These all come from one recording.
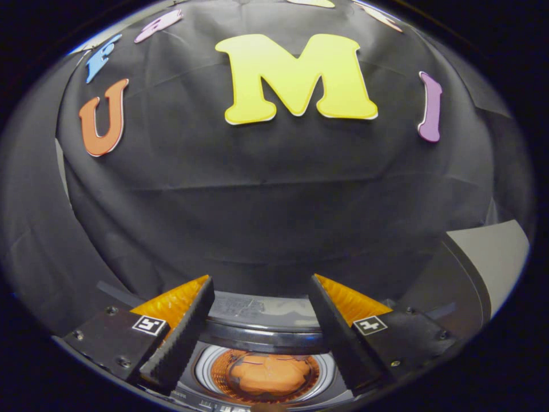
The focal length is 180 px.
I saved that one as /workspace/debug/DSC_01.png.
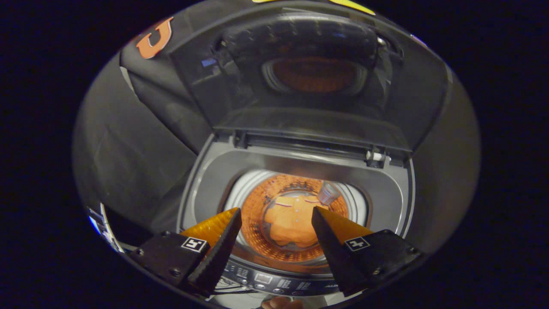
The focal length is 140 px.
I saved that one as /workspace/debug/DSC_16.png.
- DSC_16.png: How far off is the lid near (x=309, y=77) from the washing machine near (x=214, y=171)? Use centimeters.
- 22.7 centimetres
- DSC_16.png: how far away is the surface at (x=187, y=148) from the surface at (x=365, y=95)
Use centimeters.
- 102.5 centimetres
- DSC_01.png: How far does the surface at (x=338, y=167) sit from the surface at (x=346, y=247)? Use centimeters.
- 30.9 centimetres
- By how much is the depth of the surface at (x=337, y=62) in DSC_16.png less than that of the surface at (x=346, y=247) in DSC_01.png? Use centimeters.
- 45.5 centimetres
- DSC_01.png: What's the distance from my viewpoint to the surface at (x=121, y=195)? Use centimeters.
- 48.1 centimetres
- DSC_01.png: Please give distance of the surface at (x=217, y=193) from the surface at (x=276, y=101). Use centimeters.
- 30.3 centimetres
